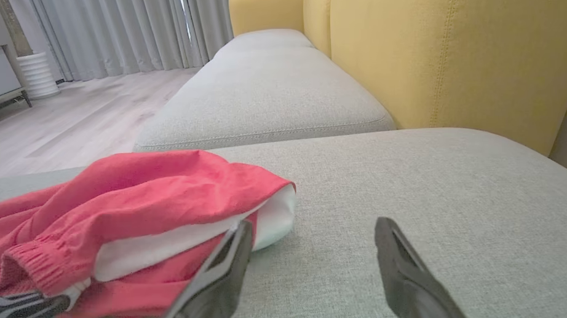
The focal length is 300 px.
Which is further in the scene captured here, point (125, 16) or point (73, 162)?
point (125, 16)

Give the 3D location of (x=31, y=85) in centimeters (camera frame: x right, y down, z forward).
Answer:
(-215.5, -62.0, 282.6)

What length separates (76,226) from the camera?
17.7 centimetres

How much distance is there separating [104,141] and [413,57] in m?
1.622

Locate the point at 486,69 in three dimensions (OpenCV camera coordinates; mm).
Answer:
(352, -157, 520)

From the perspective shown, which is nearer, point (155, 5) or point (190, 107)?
point (190, 107)

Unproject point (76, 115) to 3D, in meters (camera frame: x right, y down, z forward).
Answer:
(-1.415, -0.292, 2.239)

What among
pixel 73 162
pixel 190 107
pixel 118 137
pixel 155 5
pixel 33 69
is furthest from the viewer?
pixel 155 5

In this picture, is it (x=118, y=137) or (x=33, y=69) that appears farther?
(x=33, y=69)

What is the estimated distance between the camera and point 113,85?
10.035ft

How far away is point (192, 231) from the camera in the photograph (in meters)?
0.189

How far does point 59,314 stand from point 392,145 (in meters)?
0.372

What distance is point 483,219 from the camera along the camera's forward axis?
0.242 metres

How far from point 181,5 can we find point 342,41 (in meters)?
2.708

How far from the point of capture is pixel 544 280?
0.596 feet

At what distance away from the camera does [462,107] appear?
552mm

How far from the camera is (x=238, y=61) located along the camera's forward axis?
1.198 metres

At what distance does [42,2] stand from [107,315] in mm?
4181

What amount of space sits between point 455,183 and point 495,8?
361mm

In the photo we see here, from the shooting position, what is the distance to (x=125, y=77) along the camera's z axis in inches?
135.02

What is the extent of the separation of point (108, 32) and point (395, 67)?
11.825 ft

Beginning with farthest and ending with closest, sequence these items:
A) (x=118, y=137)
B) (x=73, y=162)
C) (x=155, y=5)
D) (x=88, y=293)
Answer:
(x=155, y=5) → (x=118, y=137) → (x=73, y=162) → (x=88, y=293)

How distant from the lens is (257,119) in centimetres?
63.6
